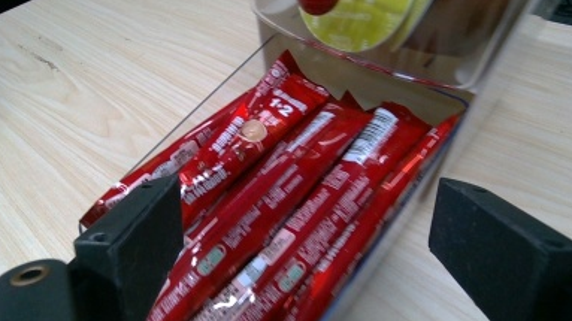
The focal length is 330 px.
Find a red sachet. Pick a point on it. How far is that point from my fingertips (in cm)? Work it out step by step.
Where the fingertips would meet: at (299, 187), depth ≈ 11.2 cm
Red sachet: at (232, 318), depth ≈ 12.7 cm
Forward = object depth - fingertip depth = 12.7 - 11.2 = 1.5 cm
Right of the fingertips ≈ -2.5 cm
Down from the fingertips ≈ 5.2 cm
Distance = sqrt(forward^2 + right^2 + down^2) = sqrt(1.5^2 + (-2.5)^2 + 5.2^2) = 6.0 cm
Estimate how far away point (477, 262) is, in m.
0.077
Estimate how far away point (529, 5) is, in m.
0.105
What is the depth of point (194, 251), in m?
0.129
